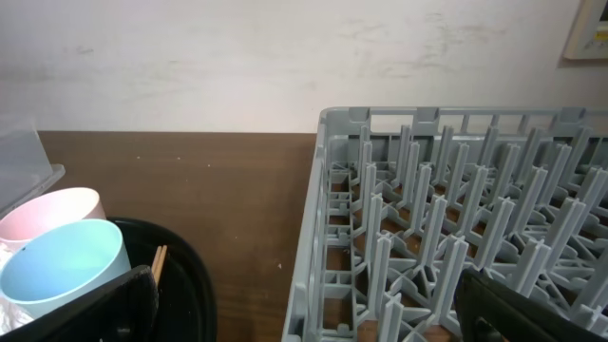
Q1. Tell me how far the end effector's fingertips are from the blue cup @ (74, 257). Answer in cm.
A1. 25.1 centimeters

Q2. Fingertips to the close pink cup @ (68, 205), what's the distance in cm?
A2. 31.2 centimeters

